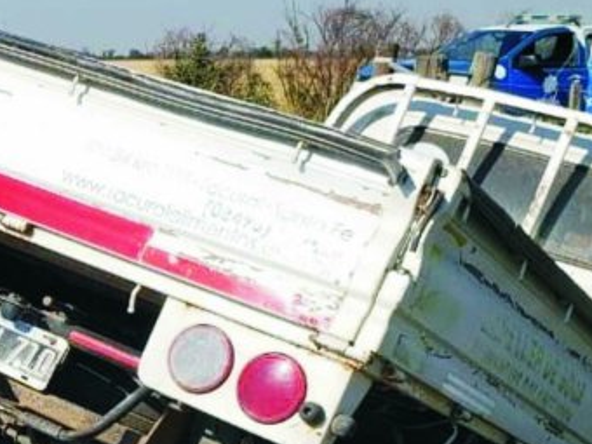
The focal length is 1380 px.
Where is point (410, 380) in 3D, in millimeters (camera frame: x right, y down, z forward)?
(289, 406, 3581)

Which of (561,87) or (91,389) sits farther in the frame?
(561,87)

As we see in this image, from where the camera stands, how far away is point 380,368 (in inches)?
136

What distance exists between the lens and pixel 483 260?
3764mm

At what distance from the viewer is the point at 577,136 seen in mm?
6021

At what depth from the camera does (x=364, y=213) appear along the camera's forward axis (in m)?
3.51

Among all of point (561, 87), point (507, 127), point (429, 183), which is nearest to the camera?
point (429, 183)

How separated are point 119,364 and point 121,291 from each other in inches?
16.2

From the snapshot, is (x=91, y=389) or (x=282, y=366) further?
(x=91, y=389)

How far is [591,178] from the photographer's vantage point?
591 centimetres

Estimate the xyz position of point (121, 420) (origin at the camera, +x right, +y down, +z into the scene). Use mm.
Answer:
(-505, 577, 3961)

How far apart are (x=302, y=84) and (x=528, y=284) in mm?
12247

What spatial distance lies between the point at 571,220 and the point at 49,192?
8.83ft

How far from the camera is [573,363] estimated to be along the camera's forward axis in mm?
4292

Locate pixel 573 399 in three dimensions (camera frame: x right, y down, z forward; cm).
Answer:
(84, 54, 434)

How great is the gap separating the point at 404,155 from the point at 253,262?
18.6 inches

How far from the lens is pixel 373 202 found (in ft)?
11.5

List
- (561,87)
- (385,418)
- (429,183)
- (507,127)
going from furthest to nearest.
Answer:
(561,87)
(507,127)
(385,418)
(429,183)

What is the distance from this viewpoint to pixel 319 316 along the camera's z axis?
3465 millimetres

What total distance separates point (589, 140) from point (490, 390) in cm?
234

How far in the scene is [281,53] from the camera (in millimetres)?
16201

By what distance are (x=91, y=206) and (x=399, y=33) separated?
1469 centimetres

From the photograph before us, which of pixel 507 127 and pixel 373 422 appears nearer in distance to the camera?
pixel 373 422
